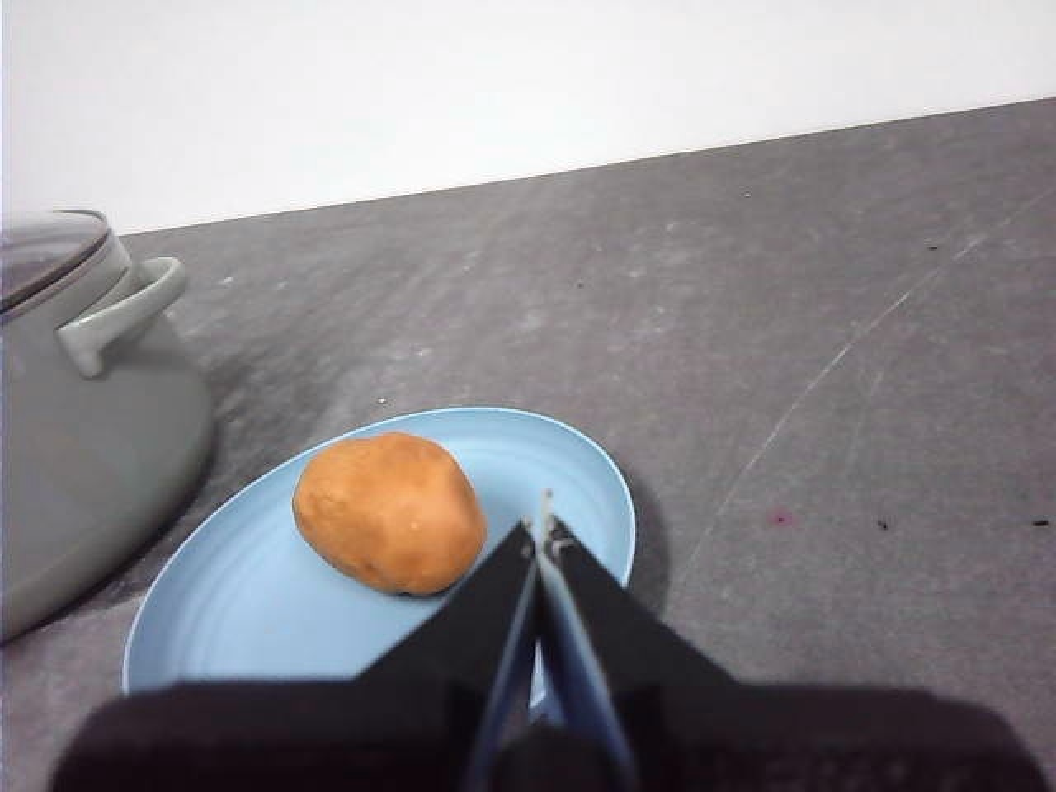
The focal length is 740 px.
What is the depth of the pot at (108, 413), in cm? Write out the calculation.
Real span ≈ 16.9 cm
Edges: (106, 223), (106, 573)
Span in pixels = 573 - 223 = 350 px
Depth = focal length × real span / span in pixels = 740 × 16.9 / 350 = 35.7 cm
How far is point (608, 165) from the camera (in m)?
0.76
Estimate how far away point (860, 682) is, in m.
0.23
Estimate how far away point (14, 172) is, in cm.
93.5
